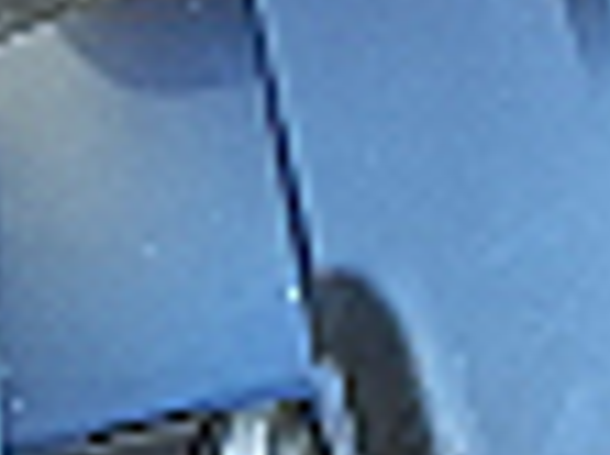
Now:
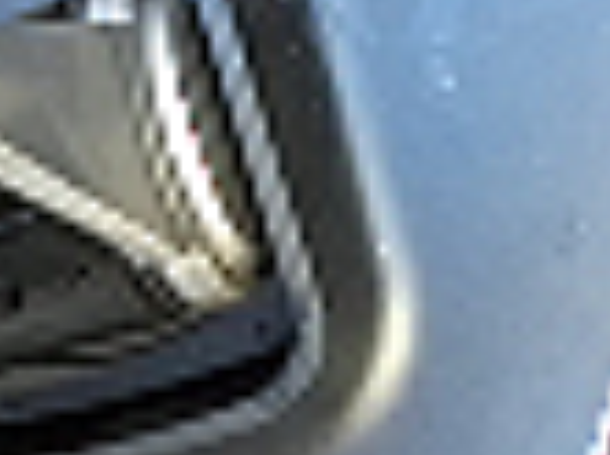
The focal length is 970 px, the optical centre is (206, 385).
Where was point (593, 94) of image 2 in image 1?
out of view
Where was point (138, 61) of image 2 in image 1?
out of view
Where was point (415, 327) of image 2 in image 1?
out of view
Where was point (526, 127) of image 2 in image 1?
out of view
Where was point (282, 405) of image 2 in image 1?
out of view
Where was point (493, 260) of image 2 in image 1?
out of view
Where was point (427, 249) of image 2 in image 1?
out of view
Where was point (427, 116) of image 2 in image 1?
out of view
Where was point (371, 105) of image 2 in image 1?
out of view
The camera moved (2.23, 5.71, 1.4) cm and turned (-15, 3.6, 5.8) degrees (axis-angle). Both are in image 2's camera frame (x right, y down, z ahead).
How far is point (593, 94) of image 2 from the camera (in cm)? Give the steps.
Match in image 1: out of view, so can't triangulate
Estimated depth ~ 33.1 cm
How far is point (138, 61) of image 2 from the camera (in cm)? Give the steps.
Match in image 1: out of view, so can't triangulate
Estimated depth ~ 30.9 cm
